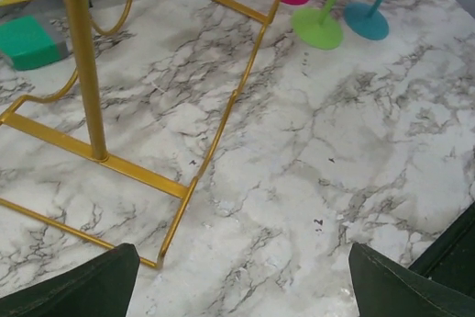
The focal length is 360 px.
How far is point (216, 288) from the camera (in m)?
0.308
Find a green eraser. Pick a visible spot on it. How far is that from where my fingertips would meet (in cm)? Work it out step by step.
Where the fingertips would meet: pixel (243, 252), depth ≈ 14.9 cm
Green eraser: pixel (29, 43), depth ≈ 32.9 cm
Ahead = object depth − fingertip depth = 32.9 − 14.9 = 18.0 cm
Right of the fingertips ≈ -20.6 cm
Down from the fingertips ≈ -17.0 cm
Distance = √(ahead² + right² + down²) = √(18.0² + (-20.6)² + (-17.0)²) = 32.2 cm
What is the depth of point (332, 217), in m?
0.371
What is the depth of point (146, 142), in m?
0.344
